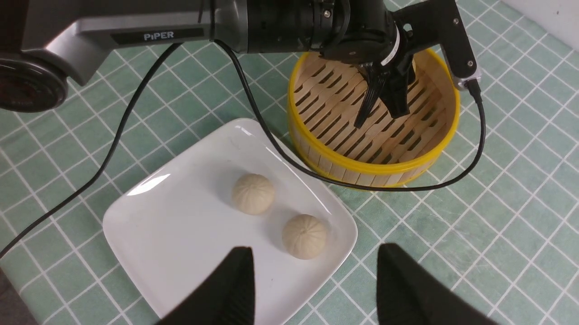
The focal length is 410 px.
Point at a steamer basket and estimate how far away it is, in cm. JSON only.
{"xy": [378, 155], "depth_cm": 53.9}
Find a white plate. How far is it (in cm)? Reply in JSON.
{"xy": [173, 225], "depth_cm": 50.8}
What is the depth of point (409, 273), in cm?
9.6
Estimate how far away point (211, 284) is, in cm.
9.3
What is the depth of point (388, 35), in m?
0.35
